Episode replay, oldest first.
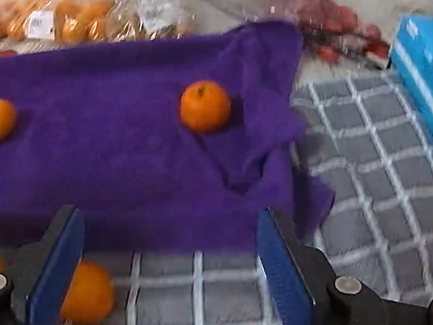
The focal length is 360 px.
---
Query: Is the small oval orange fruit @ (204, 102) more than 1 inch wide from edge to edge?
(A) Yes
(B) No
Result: A
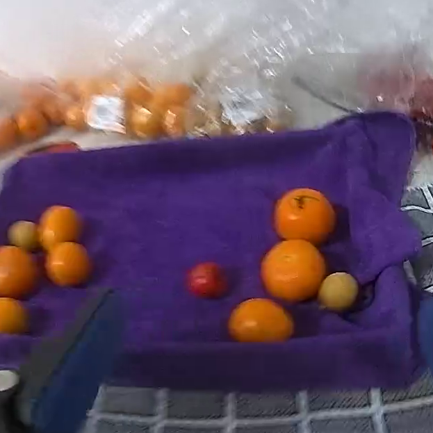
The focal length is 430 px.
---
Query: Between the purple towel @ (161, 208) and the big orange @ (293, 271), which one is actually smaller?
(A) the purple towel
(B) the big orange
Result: B
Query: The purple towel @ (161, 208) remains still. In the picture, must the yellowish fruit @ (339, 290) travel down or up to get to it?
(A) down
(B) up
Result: B
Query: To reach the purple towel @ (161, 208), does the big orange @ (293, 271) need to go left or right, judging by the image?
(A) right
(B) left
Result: B
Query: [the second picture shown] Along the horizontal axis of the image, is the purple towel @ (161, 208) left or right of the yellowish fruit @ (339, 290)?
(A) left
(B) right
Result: A
